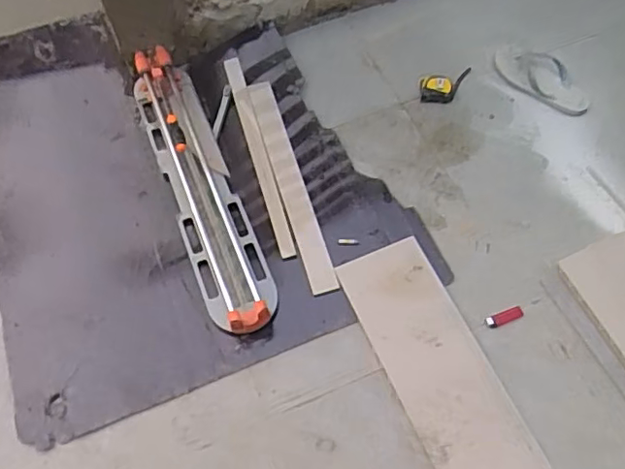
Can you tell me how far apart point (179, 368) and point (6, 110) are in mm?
827

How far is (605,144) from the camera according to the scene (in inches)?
55.03

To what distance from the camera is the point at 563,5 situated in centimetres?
157.4

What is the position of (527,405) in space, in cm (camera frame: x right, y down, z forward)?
(41.3, 32.9, 112.8)

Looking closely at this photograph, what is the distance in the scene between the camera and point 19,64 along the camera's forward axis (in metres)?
1.53

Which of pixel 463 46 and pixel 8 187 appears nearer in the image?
pixel 8 187

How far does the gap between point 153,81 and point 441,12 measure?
2.504 ft

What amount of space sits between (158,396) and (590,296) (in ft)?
2.93

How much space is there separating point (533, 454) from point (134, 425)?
28.88 inches

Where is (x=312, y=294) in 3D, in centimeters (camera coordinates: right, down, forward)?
(0.1, 12.2, 120.5)

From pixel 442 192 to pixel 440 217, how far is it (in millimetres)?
65

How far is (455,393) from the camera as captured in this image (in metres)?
1.12

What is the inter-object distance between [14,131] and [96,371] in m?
0.66

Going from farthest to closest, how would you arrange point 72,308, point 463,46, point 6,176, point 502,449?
point 463,46, point 6,176, point 72,308, point 502,449

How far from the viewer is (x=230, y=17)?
147.6 cm

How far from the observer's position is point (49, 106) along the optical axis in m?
1.45

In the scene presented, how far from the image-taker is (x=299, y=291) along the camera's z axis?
1.21m

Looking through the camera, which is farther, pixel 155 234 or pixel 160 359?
pixel 155 234

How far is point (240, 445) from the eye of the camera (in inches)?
42.45

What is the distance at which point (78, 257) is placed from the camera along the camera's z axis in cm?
128.0

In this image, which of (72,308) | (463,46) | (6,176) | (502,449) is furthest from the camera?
(463,46)

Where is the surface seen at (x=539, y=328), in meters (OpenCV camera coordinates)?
(0.457, 0.191, 1.185)

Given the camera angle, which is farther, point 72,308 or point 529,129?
point 529,129
